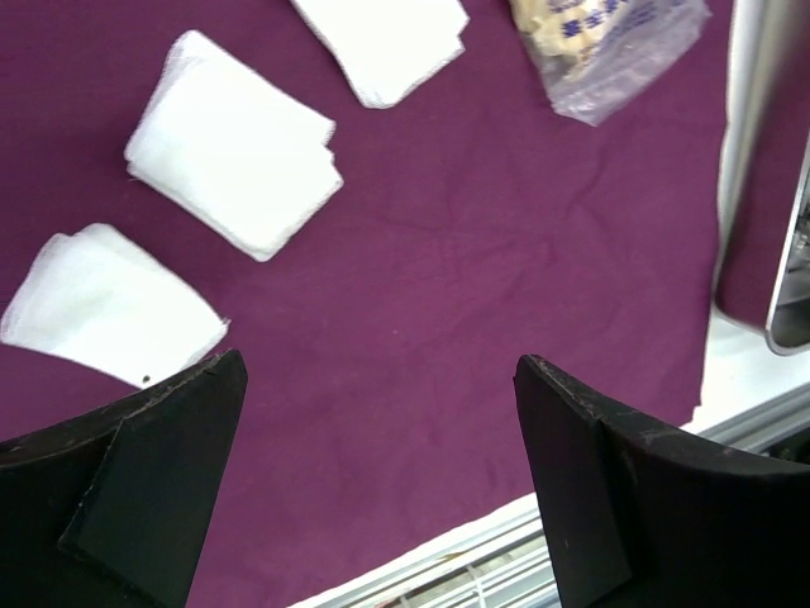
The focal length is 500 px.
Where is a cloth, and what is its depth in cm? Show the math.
Position in the image: (96, 304)
Edges: (89, 366), (152, 259)
Size in the image = √((152 − 89)² + (366 − 259)²) = 124 px
Actual size ≈ 5.2 cm
Distance = focal length × actual size ÷ size in the image = 500 × 5.2 ÷ 124 = 21.0 cm
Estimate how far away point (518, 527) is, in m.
0.352
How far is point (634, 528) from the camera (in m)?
0.075
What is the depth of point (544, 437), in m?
0.119
